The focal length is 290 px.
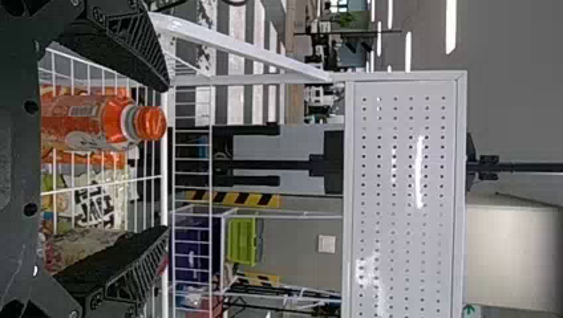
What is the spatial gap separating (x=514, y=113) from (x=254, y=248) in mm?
2432

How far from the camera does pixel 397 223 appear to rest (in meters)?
0.474

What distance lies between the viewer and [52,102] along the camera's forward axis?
1.021ft

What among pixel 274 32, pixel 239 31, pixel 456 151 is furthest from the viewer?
pixel 274 32

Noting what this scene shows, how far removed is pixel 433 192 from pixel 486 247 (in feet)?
6.235

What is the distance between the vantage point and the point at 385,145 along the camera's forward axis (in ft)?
1.552

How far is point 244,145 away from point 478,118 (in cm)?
236.6

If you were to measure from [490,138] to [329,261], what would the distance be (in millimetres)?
1936

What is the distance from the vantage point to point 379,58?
691.2cm

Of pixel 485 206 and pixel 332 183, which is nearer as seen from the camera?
pixel 332 183

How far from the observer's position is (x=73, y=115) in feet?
0.973

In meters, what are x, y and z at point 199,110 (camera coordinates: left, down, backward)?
(0.616, -0.356, -2.164)

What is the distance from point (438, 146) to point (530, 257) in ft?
6.751

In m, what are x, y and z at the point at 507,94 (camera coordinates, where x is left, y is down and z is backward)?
(-2.009, -0.562, -2.527)

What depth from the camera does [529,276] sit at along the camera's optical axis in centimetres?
185.1

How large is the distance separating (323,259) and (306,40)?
626.1 cm

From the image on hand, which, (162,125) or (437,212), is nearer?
(162,125)

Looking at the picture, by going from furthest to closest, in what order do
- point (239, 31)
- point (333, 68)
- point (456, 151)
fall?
point (333, 68), point (239, 31), point (456, 151)

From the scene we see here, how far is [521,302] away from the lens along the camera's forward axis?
1.862m

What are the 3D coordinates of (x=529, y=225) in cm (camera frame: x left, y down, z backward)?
(-161.3, 44.5, -185.5)

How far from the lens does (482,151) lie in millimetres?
2737

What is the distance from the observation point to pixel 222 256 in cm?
184.7

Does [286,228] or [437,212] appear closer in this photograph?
[437,212]
